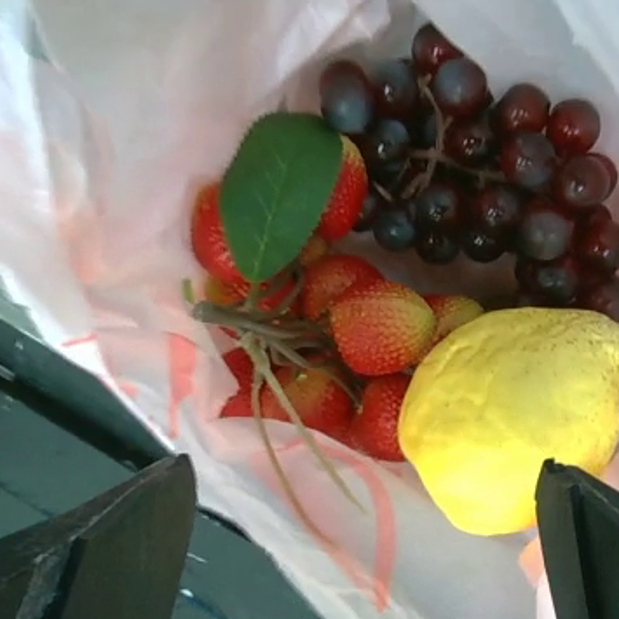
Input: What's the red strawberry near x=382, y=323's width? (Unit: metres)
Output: Roughly 0.037 meters
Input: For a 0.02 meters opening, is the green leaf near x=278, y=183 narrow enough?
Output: No
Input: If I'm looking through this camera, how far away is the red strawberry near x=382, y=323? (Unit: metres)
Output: Roughly 0.250 meters
